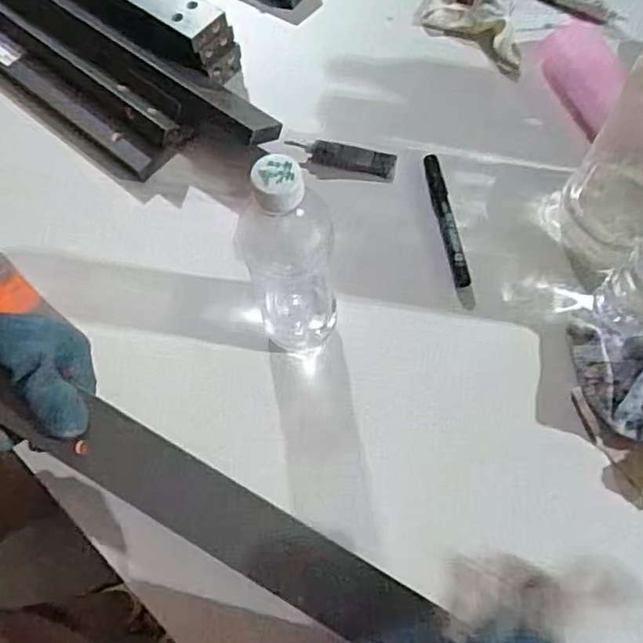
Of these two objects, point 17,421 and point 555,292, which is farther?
point 555,292

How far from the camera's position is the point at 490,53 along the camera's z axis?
66.7cm

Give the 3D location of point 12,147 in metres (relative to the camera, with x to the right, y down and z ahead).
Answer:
(-0.338, -0.191, 0.647)

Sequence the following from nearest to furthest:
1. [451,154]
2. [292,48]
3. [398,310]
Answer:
[398,310] < [451,154] < [292,48]

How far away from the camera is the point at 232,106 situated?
1.921ft

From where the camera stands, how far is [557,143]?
2.039ft

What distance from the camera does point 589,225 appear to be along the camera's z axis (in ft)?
1.837

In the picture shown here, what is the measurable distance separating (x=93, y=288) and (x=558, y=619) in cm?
47.1

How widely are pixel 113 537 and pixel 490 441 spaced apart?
1.041 ft

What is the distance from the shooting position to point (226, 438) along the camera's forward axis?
52.9 centimetres

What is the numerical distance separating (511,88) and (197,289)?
407mm

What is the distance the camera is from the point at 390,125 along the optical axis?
671mm

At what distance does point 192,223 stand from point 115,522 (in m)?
0.286

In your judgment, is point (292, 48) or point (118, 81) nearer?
point (118, 81)

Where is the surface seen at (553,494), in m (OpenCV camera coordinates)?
(0.187, 0.140, 0.479)

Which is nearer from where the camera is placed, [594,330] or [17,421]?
[17,421]

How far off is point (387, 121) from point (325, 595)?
497 millimetres

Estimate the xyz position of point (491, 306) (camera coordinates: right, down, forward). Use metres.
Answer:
(0.155, -0.013, 0.540)

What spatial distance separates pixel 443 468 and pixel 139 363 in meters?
0.284

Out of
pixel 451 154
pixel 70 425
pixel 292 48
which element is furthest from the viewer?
pixel 292 48

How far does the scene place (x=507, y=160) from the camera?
61.3cm

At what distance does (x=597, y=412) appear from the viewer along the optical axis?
1.561 ft

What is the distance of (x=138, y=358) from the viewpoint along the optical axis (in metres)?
0.537
